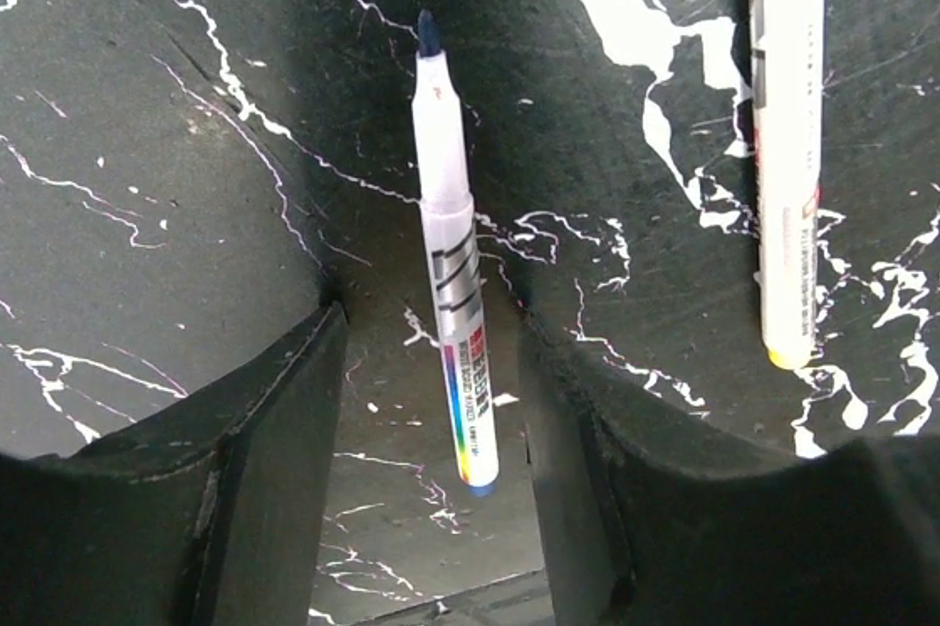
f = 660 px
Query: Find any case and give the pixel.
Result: I don't see the case anywhere in the frame.
Query: Give the pixel coordinates of a pen.
Result: (452, 326)
